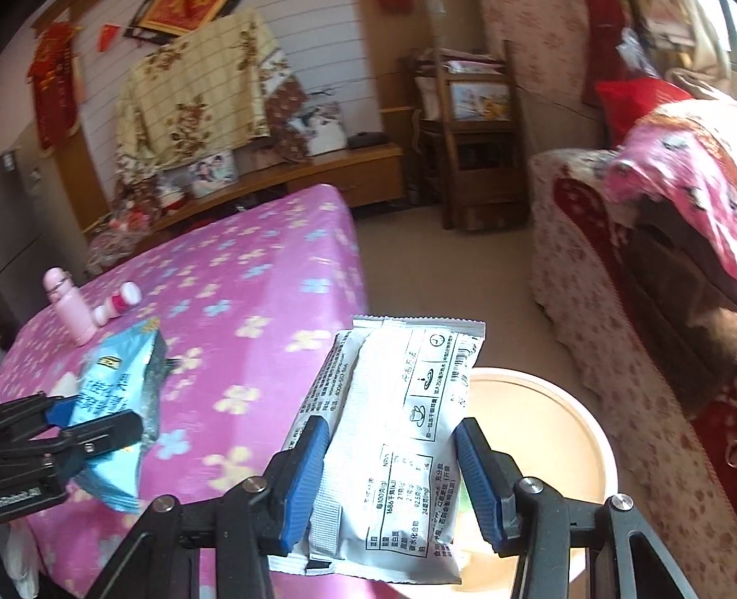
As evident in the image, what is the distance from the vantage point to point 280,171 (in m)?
1.456

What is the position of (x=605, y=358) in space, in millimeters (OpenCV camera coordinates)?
(490, 108, 527)

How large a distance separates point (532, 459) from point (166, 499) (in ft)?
1.248

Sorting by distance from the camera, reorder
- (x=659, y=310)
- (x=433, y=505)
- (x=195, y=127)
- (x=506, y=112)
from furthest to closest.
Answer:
(x=195, y=127)
(x=506, y=112)
(x=659, y=310)
(x=433, y=505)

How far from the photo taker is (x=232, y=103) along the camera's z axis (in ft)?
4.257

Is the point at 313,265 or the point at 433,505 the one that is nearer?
the point at 433,505

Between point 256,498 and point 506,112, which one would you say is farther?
point 506,112

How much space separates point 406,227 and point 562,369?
104.0 cm

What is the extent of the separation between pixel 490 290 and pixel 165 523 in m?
1.087

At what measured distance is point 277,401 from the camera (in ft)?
0.852

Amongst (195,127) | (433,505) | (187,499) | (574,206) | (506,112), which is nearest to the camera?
(433,505)

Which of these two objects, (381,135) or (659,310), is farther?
(381,135)

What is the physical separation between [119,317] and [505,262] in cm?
122.3

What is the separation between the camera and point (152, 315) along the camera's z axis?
1.490 ft

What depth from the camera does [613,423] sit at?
51.1 cm

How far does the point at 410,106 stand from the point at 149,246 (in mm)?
1541

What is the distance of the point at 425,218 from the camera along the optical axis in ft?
5.273

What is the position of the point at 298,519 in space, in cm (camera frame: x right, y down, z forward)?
(-2.0, 5.8, 6.9)

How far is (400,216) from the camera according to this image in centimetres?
168.1

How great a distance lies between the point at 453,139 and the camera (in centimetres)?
118.5

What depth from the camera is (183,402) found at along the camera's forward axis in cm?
27.8

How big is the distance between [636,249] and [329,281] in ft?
1.493

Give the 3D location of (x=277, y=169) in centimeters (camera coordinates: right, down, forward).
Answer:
(-46.8, -67.6, 151.8)
